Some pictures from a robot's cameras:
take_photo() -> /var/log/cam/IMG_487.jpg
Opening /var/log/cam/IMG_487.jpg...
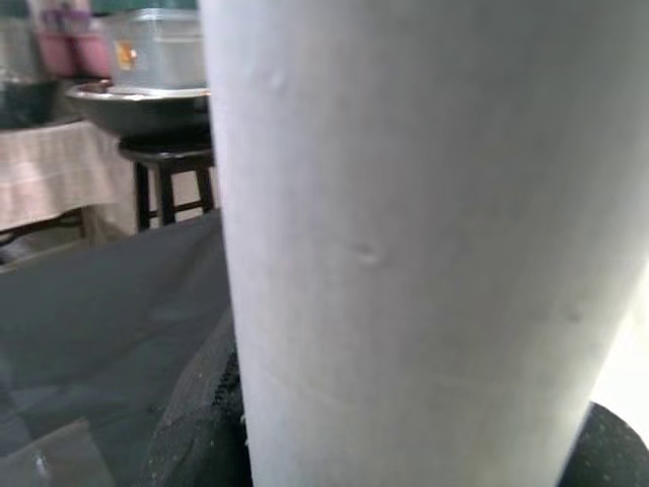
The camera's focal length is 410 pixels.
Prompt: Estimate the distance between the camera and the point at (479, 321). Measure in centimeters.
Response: 4.7 cm

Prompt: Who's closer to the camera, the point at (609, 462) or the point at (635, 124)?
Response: the point at (635, 124)

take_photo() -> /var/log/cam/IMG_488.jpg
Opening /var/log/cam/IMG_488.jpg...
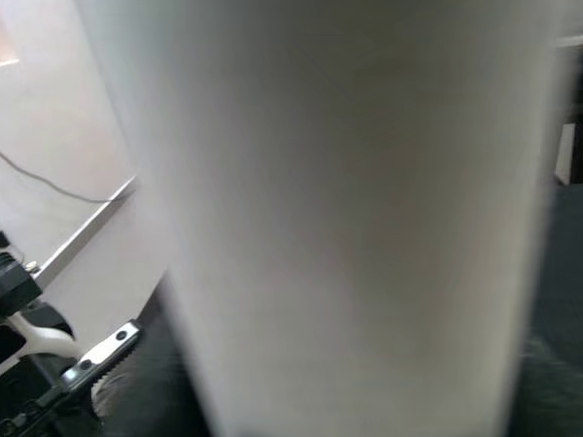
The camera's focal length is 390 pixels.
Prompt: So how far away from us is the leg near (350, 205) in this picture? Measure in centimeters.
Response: 4.7 cm

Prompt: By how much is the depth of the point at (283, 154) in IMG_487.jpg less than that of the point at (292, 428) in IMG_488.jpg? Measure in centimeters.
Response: 2.2 cm

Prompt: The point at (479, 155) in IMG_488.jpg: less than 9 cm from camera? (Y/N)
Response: Y

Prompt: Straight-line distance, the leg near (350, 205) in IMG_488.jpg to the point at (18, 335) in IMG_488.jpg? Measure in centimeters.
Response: 19.7 cm

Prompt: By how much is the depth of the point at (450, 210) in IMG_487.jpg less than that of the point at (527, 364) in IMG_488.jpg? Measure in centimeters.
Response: 2.3 cm

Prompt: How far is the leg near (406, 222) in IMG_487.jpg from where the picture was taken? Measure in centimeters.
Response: 4.3 cm

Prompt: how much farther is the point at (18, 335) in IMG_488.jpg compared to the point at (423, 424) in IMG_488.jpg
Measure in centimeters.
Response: 11.8 cm

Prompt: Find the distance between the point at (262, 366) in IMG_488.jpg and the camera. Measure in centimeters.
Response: 6.1 cm

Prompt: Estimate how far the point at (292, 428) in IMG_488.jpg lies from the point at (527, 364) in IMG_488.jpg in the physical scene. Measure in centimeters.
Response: 4.0 cm

